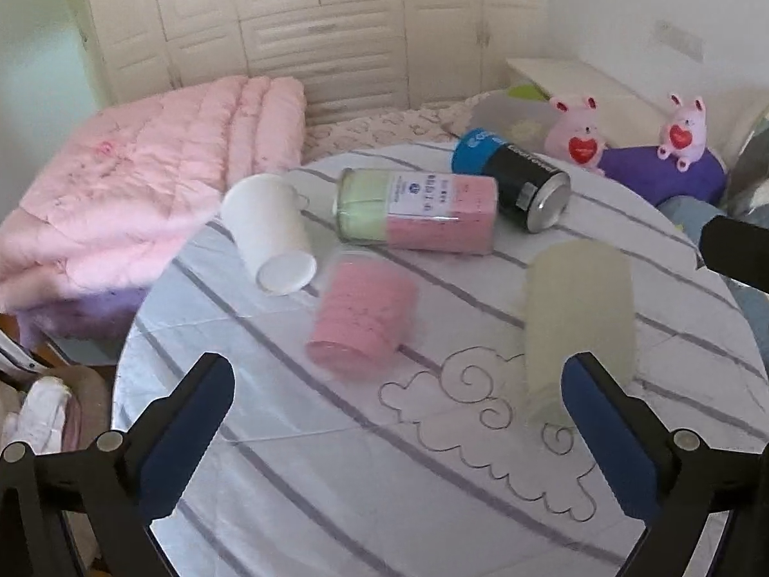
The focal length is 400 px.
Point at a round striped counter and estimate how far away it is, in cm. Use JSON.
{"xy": [339, 495], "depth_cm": 19.3}
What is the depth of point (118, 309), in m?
0.802
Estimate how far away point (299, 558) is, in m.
0.161
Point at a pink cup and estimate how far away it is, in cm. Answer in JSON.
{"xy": [362, 321], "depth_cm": 23.3}
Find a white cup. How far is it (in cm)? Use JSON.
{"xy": [272, 234], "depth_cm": 29.4}
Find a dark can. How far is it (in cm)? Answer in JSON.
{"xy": [516, 182], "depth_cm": 33.5}
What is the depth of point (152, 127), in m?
1.045
